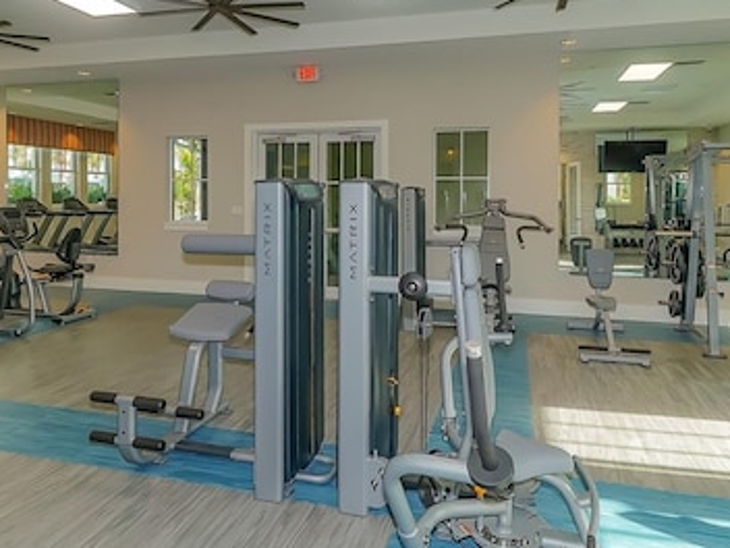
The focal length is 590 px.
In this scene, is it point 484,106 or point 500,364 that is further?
point 484,106

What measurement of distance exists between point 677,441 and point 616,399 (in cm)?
66

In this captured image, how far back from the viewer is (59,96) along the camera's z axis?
8.35m

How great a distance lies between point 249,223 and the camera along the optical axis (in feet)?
25.0

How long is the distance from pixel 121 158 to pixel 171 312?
2.65 meters

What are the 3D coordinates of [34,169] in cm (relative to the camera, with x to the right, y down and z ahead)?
(-507, -162, 875)

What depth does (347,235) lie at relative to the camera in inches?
94.0

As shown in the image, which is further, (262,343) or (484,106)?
(484,106)

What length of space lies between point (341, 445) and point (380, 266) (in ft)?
2.68

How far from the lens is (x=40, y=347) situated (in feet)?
16.9

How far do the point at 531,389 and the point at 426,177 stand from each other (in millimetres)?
3454

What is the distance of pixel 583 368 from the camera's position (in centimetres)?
478

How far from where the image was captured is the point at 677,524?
256 cm

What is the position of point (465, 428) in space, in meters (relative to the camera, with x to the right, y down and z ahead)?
(0.42, 0.64, 2.61)

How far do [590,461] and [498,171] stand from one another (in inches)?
168

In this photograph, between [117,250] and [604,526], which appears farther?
[117,250]

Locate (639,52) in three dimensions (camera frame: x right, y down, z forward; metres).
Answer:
(2.92, -2.37, 6.18)

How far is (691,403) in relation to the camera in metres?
4.01

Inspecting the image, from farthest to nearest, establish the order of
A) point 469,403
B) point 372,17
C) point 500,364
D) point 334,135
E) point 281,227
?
1. point 334,135
2. point 372,17
3. point 500,364
4. point 281,227
5. point 469,403

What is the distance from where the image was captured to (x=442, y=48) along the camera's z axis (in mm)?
6293

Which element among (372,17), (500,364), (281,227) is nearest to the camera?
(281,227)

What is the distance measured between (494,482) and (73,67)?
289 inches

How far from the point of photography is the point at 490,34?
573 centimetres
